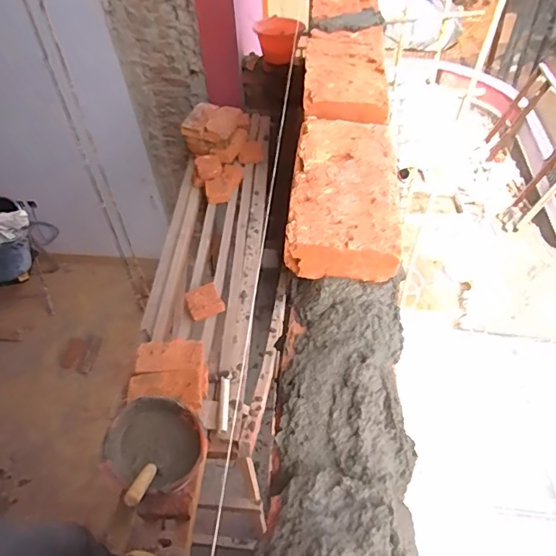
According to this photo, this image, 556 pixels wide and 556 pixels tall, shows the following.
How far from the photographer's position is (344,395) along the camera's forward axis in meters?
0.343

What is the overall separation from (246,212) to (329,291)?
175.2 centimetres

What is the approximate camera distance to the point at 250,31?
251.2 cm

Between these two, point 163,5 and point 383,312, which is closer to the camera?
point 383,312

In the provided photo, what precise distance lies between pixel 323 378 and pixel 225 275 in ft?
5.072

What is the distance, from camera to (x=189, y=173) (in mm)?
2268

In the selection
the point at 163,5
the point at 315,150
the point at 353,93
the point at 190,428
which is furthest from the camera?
the point at 163,5

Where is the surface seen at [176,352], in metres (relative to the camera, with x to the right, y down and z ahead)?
(-0.320, 0.234, 1.447)

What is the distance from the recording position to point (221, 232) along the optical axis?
2031 mm

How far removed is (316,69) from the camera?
1.888ft

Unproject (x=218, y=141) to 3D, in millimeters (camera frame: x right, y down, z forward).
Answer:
(-280, -645, 2168)

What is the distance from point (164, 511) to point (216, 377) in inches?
17.36

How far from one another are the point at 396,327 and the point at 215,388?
1.210m

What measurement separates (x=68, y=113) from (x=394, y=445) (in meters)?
2.170

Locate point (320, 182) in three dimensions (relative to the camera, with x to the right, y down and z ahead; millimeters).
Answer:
(40, -92, 443)

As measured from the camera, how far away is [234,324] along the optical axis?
172.6 cm

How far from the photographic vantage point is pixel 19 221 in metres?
1.441

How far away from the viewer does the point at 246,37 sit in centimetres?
258.7

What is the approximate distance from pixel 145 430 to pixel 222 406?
30.0 cm

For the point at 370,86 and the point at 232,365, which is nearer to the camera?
the point at 370,86

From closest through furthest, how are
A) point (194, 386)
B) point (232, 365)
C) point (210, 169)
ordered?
point (194, 386)
point (232, 365)
point (210, 169)

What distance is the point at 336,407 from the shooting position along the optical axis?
34.0 cm
